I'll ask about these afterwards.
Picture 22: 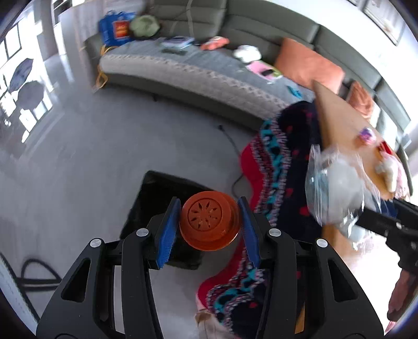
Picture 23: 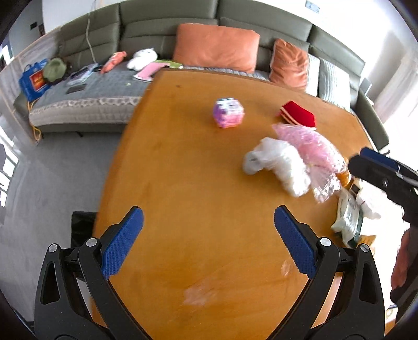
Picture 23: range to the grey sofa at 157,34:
32.0 inches
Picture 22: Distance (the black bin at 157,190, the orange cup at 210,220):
25.9 inches
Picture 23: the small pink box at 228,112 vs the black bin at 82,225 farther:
The black bin
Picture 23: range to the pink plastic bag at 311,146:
8.5 inches
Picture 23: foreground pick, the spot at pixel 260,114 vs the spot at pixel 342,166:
The spot at pixel 342,166
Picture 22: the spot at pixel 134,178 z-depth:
34.0 inches
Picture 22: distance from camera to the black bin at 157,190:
27.9 inches
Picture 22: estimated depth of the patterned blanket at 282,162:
22.7 inches
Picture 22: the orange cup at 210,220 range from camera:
4.0 inches
